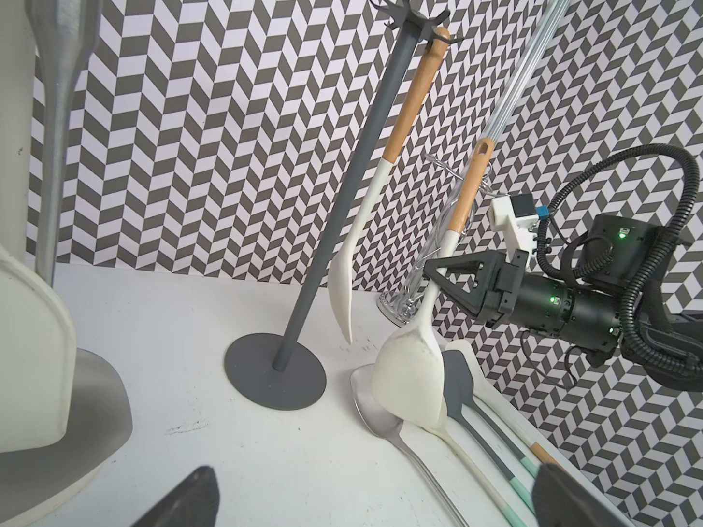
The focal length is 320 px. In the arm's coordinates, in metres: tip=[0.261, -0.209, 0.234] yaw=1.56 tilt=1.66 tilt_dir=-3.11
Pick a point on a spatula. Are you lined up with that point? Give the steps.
Spatula: pixel (408, 380)
Where the gripper would land, going straight down: below the image
Gap right in the image ≈ 0.109 m
Gap up in the image ≈ 0.243 m
Image right, in the arm's axes = (cos(yaw), sin(yaw)) = (cos(1.56), sin(1.56)) = (0.011, 1.000)
Image up, in the arm's axes = (-sin(yaw), cos(yaw)) = (-1.000, 0.011)
Move = gap right × image right + gap up × image up = 0.109 × (0.011, 1.000) + 0.243 × (-1.000, 0.011) = (-0.242, 0.112) m
Goal = tip + move = (0.261, -0.209) + (-0.242, 0.112) = (0.019, -0.097) m
Distance to move = √((-0.242)² + 0.112²) = 0.267 m
Lined up (within 0.02 m)? 0.267 ≥ 0.02, so no
